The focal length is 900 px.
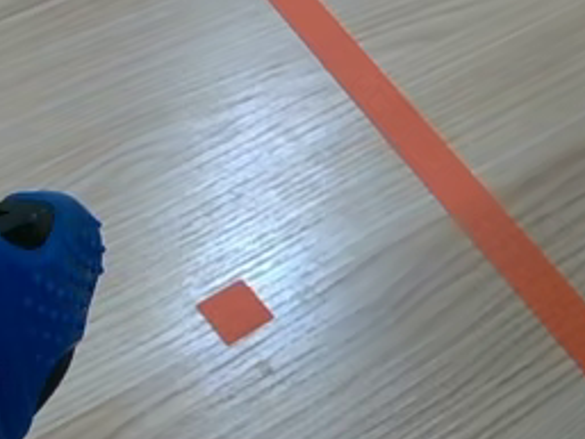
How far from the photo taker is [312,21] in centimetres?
39.8

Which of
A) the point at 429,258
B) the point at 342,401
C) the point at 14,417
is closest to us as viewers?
the point at 14,417

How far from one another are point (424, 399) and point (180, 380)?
8.3 cm

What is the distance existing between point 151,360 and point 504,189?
0.15 meters

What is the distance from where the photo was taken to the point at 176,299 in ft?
1.06

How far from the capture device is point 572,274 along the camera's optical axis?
0.33 metres

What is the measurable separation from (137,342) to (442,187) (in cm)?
13.1

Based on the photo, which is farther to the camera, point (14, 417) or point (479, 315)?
point (479, 315)

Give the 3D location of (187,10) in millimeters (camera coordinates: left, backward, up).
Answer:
(46, -399, 93)

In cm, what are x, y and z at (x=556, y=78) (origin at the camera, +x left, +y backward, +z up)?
(-11.6, -38.7, 6.2)

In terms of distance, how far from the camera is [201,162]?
0.35 metres

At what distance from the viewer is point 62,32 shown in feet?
1.27

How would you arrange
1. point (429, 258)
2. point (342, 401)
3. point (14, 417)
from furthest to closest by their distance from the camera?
point (429, 258), point (342, 401), point (14, 417)

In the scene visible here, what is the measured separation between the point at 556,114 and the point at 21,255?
1.024 feet

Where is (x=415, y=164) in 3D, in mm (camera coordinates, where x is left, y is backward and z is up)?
(-50, -358, 22)

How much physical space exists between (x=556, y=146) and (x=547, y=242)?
0.157 ft

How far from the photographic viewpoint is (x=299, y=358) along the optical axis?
1.023ft

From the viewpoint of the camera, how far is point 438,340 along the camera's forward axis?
1.040 ft

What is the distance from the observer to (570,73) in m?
0.39

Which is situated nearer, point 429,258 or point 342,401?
point 342,401

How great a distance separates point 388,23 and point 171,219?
138 millimetres

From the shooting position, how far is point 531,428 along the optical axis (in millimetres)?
301
